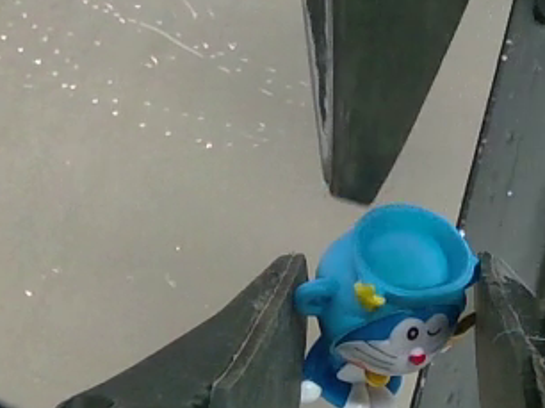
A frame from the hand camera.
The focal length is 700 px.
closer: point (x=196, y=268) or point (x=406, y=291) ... point (x=406, y=291)
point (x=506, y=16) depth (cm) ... 37
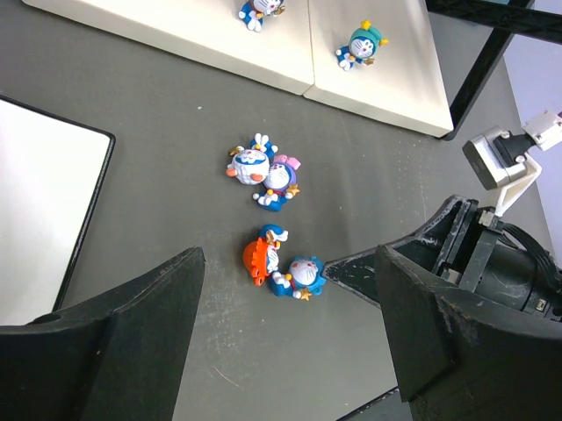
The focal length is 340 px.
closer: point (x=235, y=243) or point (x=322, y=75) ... point (x=235, y=243)
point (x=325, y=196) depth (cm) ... 35
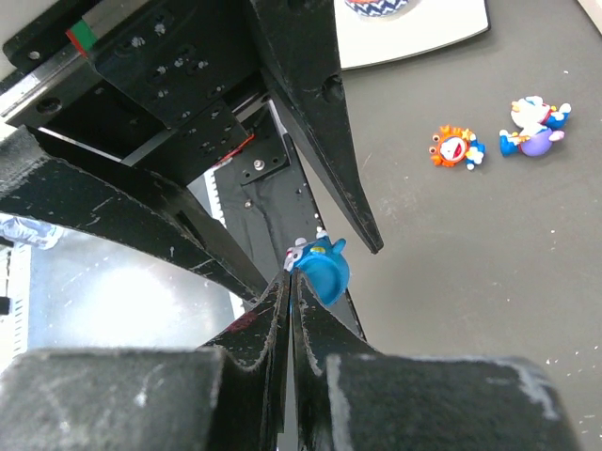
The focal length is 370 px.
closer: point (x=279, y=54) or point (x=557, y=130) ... point (x=279, y=54)
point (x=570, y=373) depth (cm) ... 29
